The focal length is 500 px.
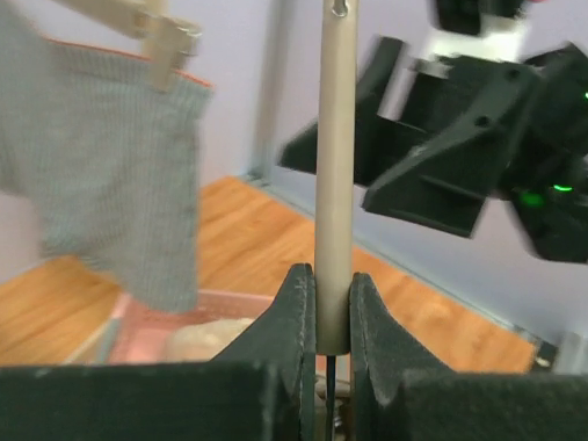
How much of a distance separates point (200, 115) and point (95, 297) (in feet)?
1.581

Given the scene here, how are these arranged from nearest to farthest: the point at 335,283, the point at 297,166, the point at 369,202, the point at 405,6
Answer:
the point at 335,283 → the point at 369,202 → the point at 297,166 → the point at 405,6

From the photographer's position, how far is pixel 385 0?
84.0 centimetres

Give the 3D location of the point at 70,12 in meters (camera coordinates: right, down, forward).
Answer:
(-0.282, -0.264, 0.657)

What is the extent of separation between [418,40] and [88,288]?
0.663m

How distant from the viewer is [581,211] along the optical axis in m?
0.353

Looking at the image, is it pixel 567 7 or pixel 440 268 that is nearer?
pixel 567 7

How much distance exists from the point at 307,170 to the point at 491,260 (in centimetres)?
72.7

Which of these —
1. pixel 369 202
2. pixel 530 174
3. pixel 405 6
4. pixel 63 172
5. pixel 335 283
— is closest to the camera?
pixel 335 283

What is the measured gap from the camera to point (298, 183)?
1.128 m

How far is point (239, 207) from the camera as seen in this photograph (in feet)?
3.342

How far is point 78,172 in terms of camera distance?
490mm

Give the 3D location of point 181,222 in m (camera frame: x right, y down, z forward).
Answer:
(-0.099, 0.001, 0.457)

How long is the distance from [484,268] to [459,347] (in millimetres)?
202

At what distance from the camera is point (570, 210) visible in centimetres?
35.3

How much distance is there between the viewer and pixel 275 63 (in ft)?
3.341

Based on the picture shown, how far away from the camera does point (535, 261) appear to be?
85.8 cm

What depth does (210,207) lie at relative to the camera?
3.292 feet

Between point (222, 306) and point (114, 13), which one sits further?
point (222, 306)

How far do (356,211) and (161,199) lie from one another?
66.1cm

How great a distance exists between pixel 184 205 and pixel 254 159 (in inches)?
28.27

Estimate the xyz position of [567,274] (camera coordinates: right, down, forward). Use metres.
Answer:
(0.477, 0.094, 0.830)

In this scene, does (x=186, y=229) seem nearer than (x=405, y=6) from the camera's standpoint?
Yes
